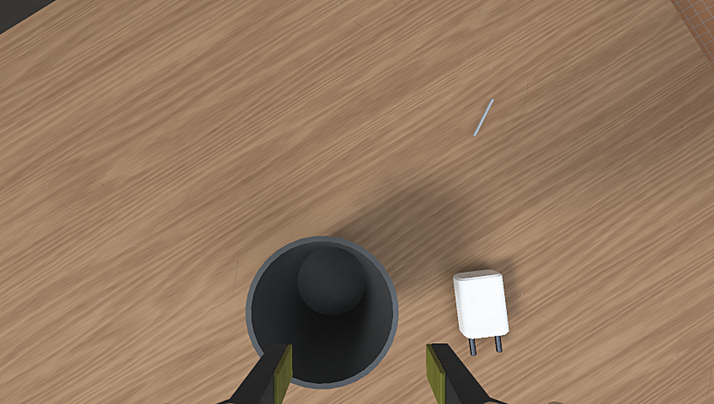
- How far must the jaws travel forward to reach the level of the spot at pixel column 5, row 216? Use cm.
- about 14.3 cm
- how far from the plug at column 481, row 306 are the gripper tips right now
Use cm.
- about 15.0 cm
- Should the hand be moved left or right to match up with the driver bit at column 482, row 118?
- right
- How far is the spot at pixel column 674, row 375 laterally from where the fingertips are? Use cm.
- right: 24.1 cm
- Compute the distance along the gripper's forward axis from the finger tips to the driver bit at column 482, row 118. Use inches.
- about 5.6 in
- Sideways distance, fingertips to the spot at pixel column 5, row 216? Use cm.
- left: 26.8 cm
